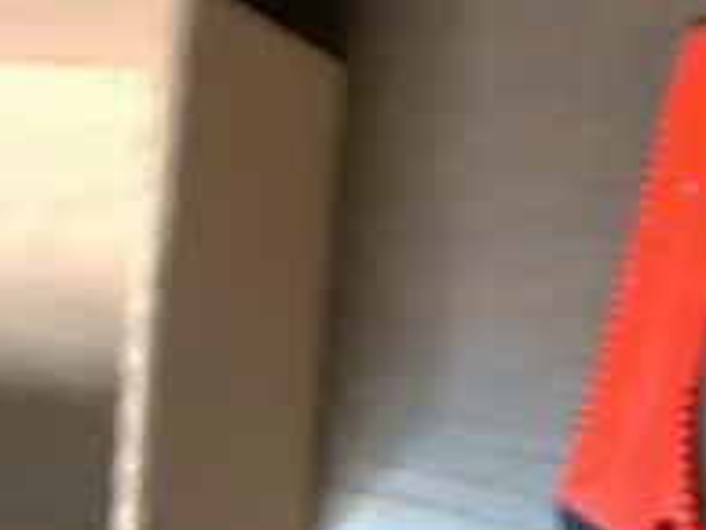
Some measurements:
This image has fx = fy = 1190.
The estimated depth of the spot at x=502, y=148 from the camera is 0.31 m.
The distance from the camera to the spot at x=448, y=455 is 0.32 m.
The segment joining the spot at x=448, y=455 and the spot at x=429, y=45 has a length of 0.11 m.
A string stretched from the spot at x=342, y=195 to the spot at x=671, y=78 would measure 0.09 m.
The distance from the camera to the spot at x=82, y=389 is 0.35 m.
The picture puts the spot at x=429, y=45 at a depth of 0.32 m.
